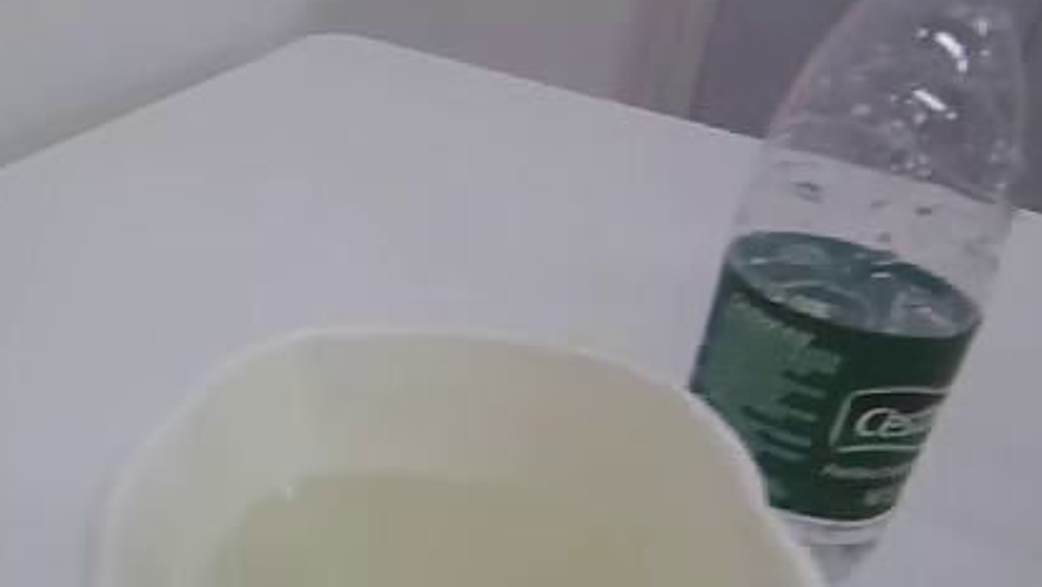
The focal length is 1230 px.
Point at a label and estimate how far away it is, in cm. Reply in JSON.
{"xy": [829, 401], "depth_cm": 29.1}
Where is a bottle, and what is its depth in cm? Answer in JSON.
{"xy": [857, 270], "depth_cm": 28.3}
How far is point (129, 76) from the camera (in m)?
0.546
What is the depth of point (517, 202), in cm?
51.5
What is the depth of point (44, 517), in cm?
31.1
